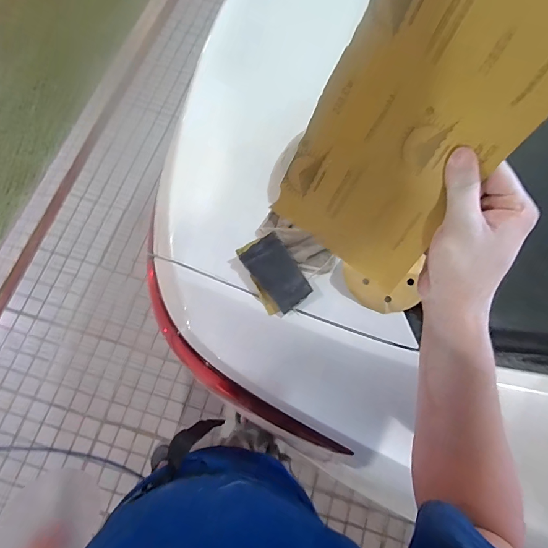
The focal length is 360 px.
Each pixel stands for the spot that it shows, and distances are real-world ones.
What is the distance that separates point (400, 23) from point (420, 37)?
0.017 m

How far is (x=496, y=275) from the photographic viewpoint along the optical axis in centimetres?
26.5

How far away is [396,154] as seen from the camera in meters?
0.293

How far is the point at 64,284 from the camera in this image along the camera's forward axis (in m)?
1.506

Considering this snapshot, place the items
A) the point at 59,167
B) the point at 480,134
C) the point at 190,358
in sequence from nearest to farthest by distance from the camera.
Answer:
the point at 480,134, the point at 190,358, the point at 59,167

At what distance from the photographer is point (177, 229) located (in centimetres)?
59.3

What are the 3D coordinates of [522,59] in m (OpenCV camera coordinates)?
(0.155, -0.134, 0.223)

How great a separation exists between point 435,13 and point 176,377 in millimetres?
642

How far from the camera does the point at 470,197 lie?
0.868 feet

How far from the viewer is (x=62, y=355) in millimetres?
1429

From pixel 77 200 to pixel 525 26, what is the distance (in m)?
1.778

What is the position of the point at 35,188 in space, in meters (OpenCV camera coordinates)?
(-1.115, -0.401, 1.666)

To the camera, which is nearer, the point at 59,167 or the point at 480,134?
the point at 480,134

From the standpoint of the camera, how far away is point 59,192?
1664 millimetres

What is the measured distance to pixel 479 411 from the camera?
0.987 ft

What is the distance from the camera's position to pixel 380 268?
1.047 ft

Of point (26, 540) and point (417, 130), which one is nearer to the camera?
point (417, 130)

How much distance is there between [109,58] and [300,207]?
2.111 m

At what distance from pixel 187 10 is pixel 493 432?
7.805 ft

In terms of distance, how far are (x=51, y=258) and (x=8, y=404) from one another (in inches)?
23.31

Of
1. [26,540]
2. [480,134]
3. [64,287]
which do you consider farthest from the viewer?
[64,287]

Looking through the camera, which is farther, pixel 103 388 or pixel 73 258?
pixel 73 258

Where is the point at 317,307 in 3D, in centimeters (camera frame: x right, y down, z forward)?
(6.4, 4.9, 52.3)
